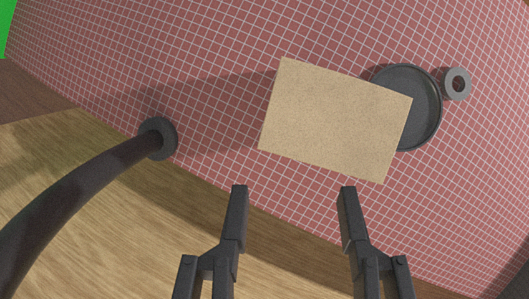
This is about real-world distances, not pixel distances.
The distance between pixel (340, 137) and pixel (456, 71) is 0.35 meters.
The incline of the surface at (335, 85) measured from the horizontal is 0°.
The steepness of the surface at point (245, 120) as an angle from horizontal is 0°.
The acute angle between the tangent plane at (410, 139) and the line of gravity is 71°.
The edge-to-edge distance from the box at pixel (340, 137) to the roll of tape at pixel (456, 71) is 0.16 meters.
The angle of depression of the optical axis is 73°.
